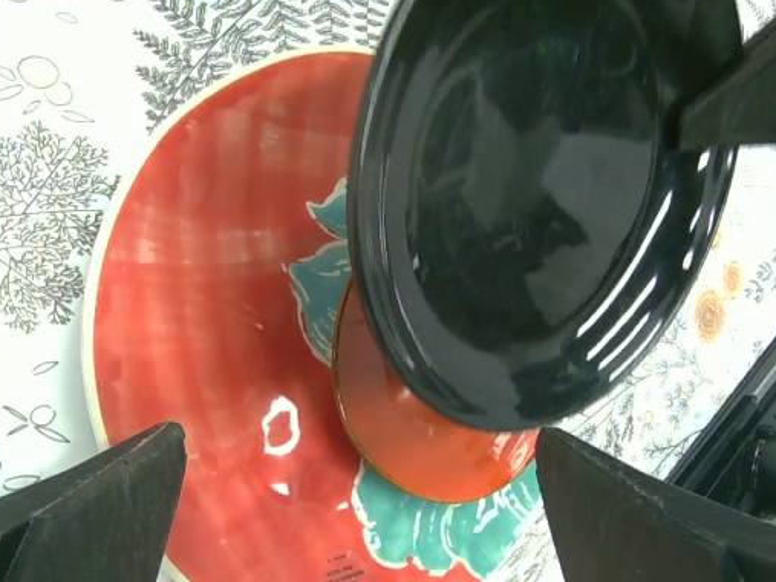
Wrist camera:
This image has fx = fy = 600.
<question>Left or right: where is the dark plate near (534,222) relative to the jaws? Tell me briefly.</question>
<answer>Going by the photo, right.</answer>
<question>What side-to-side motion aligns the claw with the red-and-teal round plate near (221,262)? Tell me briefly.</question>
<answer>Should be 1.8 inches to the left.</answer>
<question>how far forward along the gripper's axis is the small orange saucer near (446,461) relative to the finger tips
Tell me briefly.</question>
<answer>Around 1.6 inches to go.</answer>
<question>Range to the red-and-teal round plate near (221,262)? Tell me briefly.</question>
<answer>Maybe 7.9 inches.</answer>
<question>Please check if the fingers are aligned to the small orange saucer near (446,461) within 2 inches.</question>
<answer>no</answer>
